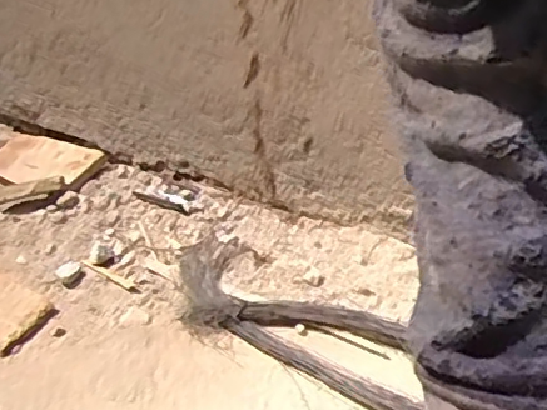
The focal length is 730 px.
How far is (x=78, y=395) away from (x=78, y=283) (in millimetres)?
170

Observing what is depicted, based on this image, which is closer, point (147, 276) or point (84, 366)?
point (84, 366)

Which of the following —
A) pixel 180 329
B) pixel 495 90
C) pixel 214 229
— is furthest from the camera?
pixel 214 229

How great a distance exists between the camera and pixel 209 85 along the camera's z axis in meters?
0.93

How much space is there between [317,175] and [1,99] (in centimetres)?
52.0

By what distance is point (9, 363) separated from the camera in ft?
2.45

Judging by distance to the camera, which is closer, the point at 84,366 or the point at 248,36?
the point at 84,366

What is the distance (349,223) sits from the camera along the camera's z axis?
934mm

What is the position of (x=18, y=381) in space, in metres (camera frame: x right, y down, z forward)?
(-0.256, 0.178, 0.723)

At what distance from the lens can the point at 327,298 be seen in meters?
0.83

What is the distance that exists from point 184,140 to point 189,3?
19.5cm

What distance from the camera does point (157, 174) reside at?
1.03 metres

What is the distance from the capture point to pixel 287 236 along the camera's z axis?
3.042ft

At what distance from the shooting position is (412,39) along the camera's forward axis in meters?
0.26

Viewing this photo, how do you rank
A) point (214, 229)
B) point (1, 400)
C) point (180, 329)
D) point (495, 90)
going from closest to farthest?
point (495, 90) → point (1, 400) → point (180, 329) → point (214, 229)

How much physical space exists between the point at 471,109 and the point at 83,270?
682mm

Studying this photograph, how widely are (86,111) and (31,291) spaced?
32.0 centimetres

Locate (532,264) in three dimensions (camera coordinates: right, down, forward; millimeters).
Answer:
(85, 19, 246)

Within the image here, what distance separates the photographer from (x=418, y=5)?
25.7 cm

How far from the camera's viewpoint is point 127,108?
101.1 centimetres

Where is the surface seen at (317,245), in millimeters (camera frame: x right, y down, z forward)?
(54, 50, 910)

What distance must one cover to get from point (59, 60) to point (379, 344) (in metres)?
0.60

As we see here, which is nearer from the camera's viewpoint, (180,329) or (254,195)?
(180,329)
